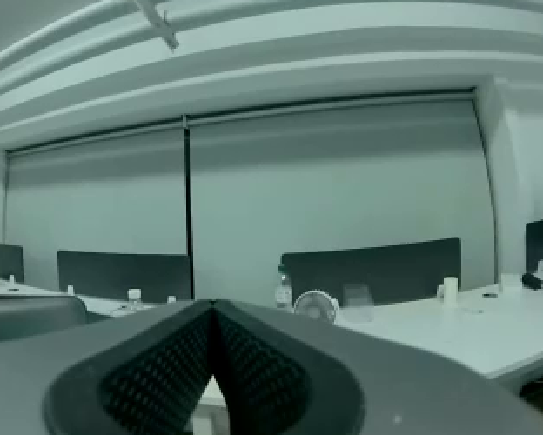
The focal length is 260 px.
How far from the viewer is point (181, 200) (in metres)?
1.42

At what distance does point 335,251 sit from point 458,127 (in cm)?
105.3

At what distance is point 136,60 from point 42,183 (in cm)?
121.7

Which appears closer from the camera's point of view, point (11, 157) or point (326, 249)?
point (326, 249)

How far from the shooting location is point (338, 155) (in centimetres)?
137.6

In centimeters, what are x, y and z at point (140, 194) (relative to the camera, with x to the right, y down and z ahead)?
(-78.1, -12.7, 143.9)

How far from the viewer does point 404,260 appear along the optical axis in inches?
43.02

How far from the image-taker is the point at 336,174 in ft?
4.51

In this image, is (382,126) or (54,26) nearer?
(54,26)

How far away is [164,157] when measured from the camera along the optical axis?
1.43m

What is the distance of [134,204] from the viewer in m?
1.44

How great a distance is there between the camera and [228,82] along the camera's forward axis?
3.970 feet

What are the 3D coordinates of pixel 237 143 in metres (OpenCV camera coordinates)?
(-0.183, -0.410, 1.411)

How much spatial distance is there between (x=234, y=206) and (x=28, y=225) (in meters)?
1.62

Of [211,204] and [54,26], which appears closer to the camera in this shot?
[54,26]

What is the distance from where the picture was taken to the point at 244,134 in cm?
141.0

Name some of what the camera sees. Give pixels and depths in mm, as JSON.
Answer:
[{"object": "fan", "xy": [315, 305], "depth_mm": 796}]

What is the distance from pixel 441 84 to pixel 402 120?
30.4 centimetres
